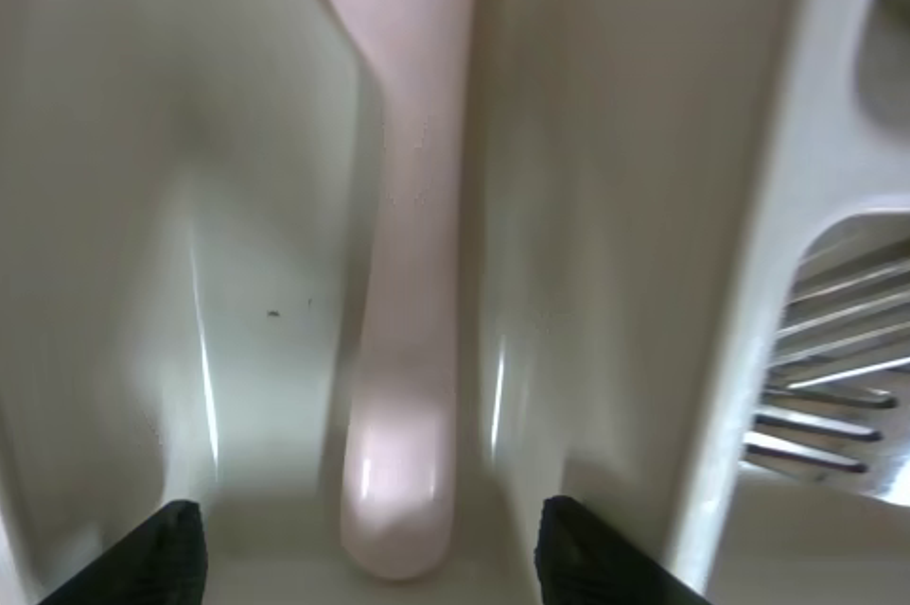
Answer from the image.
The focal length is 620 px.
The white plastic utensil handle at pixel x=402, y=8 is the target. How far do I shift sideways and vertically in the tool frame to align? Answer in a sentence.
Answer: The alignment correction needed for the white plastic utensil handle at pixel x=402, y=8 in the gripper frame is 0.5 cm to the right and 7.3 cm up.
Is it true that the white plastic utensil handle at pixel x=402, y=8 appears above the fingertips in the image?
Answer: Yes.
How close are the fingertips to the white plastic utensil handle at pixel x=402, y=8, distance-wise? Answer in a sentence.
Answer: The Euclidean distance from the gripper fingertips to the white plastic utensil handle at pixel x=402, y=8 is 7.9 cm.
